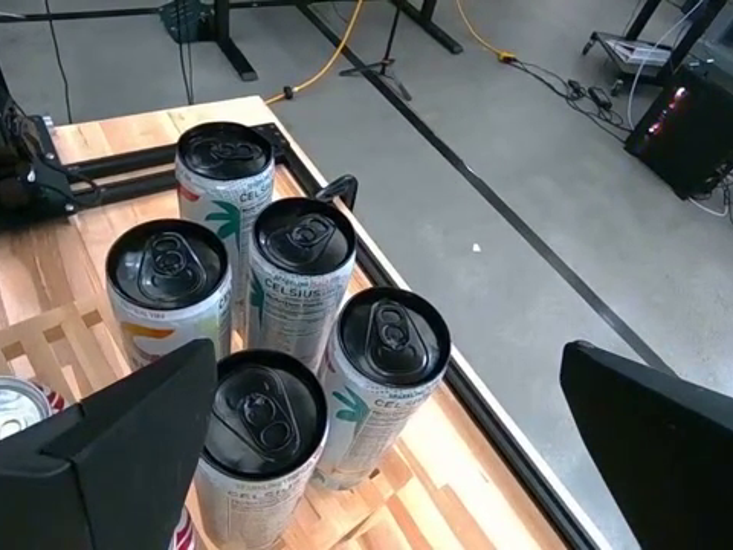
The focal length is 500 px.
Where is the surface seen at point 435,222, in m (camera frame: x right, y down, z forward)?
(0.290, -0.221, 2.087)

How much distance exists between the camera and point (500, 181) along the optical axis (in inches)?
93.28

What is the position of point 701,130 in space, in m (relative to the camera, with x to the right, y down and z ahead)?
(1.648, -0.710, 2.450)

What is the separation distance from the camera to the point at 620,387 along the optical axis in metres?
0.089

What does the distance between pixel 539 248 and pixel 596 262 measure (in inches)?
10.10

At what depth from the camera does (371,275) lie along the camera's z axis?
669 mm

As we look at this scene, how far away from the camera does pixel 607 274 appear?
82.78 inches

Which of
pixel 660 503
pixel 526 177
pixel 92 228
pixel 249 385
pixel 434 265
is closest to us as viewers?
pixel 660 503

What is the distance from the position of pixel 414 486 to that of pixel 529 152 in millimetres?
2390

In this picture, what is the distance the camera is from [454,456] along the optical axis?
0.540m

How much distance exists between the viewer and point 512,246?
6.856 feet

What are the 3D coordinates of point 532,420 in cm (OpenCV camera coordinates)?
(52.6, 46.4, 158.2)

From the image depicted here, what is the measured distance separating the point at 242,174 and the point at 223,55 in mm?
2603

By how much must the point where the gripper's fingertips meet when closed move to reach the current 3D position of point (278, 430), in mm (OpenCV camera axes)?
(-43, 44, 88)

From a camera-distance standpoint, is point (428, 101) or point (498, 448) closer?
point (498, 448)

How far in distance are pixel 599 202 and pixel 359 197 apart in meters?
1.216

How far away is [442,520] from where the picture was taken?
49.4 cm

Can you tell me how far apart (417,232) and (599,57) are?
252.7cm

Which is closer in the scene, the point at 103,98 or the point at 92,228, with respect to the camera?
the point at 92,228

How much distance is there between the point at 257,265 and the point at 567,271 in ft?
6.617

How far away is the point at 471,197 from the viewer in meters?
2.244

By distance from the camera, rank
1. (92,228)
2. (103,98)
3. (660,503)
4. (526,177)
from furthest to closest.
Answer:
(526,177)
(103,98)
(92,228)
(660,503)

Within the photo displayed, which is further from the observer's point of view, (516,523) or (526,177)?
(526,177)

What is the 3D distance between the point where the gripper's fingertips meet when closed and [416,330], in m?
0.129

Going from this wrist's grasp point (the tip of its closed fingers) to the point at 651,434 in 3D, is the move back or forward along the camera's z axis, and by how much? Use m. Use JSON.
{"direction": "back", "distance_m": 0.028}

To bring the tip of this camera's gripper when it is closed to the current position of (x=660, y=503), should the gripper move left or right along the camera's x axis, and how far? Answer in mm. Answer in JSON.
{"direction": "right", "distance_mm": 39}

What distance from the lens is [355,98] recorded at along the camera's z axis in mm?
2556
